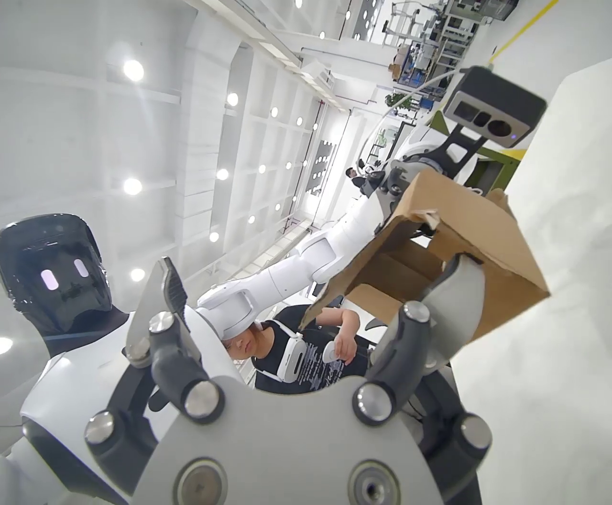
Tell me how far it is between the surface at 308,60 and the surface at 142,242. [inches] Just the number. 205.4
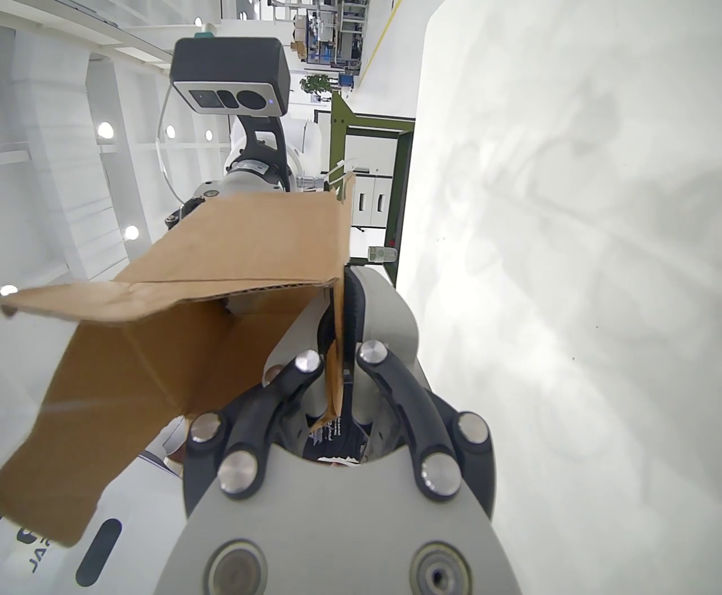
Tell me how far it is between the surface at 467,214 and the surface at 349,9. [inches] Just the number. 228.0
